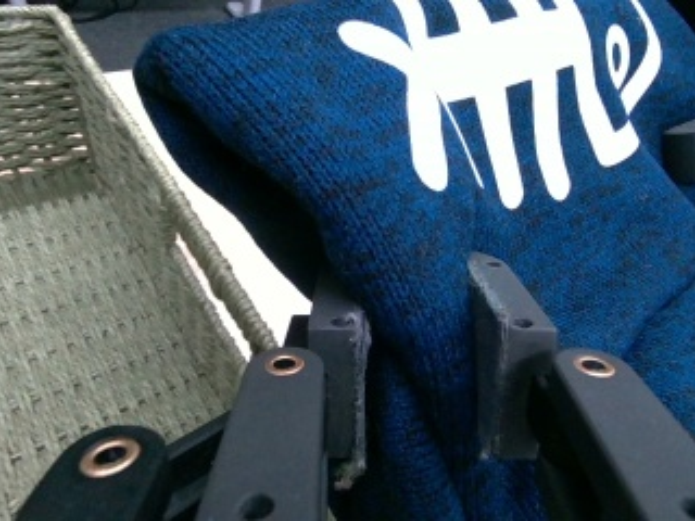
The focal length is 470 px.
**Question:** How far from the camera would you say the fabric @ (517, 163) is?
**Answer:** roughly 11.8 cm

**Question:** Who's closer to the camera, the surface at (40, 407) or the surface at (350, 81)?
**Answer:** the surface at (350, 81)

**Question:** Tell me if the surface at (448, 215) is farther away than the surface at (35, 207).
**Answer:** no

